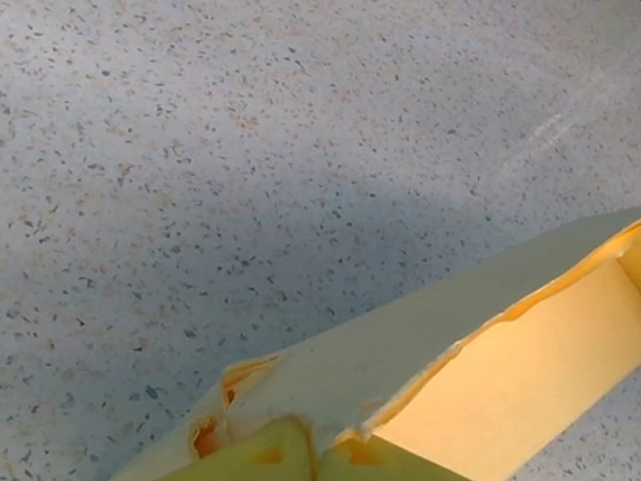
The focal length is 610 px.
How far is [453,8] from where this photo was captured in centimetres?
45.2

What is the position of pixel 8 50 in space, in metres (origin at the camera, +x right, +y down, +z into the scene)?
(-0.129, -0.079, 0.245)

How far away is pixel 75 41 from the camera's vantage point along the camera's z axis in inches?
10.42

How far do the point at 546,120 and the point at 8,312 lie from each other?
373 mm

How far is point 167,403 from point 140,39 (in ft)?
0.568

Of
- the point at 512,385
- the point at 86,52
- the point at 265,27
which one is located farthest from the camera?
the point at 265,27

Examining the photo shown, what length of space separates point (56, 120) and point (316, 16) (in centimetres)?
18.2

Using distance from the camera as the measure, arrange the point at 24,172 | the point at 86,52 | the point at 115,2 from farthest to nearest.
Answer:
the point at 115,2 > the point at 86,52 > the point at 24,172

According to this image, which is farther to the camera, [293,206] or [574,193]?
[574,193]

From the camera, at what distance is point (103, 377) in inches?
7.89

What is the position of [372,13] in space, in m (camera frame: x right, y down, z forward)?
(0.034, -0.148, 0.393)

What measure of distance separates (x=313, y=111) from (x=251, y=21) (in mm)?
64

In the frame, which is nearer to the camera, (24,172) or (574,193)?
(24,172)

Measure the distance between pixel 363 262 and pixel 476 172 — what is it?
0.119 metres

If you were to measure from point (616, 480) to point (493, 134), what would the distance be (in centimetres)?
21.1

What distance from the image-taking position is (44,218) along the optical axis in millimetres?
218

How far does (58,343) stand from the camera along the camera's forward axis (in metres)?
0.199

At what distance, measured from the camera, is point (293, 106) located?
12.29 inches

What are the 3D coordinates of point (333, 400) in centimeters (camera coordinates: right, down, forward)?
(0.2, 2.5, 9.6)

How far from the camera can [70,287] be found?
210 mm

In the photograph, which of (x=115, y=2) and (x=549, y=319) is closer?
(x=549, y=319)

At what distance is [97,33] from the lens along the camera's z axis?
27.2cm

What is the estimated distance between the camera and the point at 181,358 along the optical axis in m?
0.217
